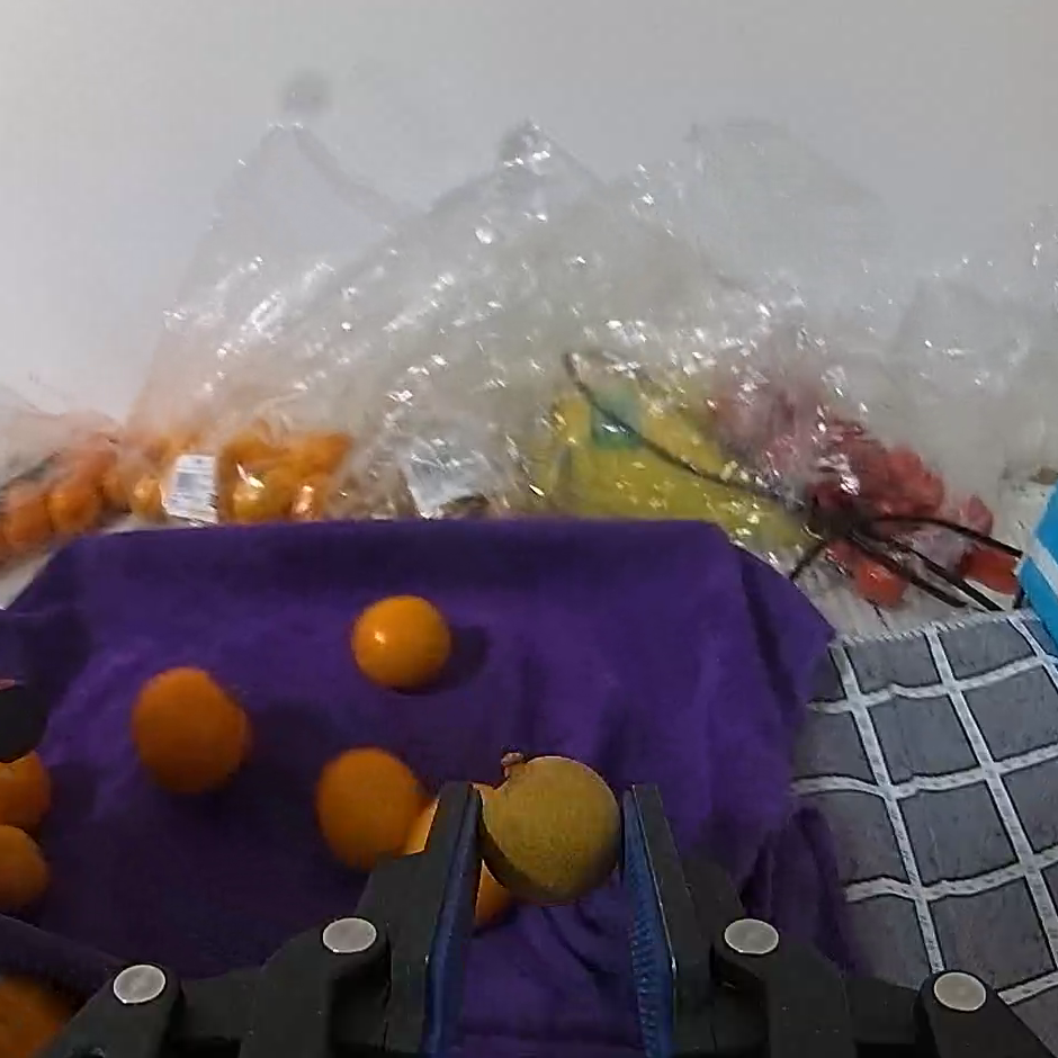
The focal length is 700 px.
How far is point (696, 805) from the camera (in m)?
0.188
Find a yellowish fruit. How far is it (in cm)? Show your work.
Position in the image: (552, 828)
Edge pixels: (544, 757), (559, 905)
Span in pixels = √((559 − 544)² + (905 − 757)²) = 149 px
True span ≈ 2.5 cm
Depth = focal length × true span ÷ span in pixels = 700 × 2.5 ÷ 149 = 11.7 cm
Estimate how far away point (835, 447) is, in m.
0.278
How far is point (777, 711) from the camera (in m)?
0.193
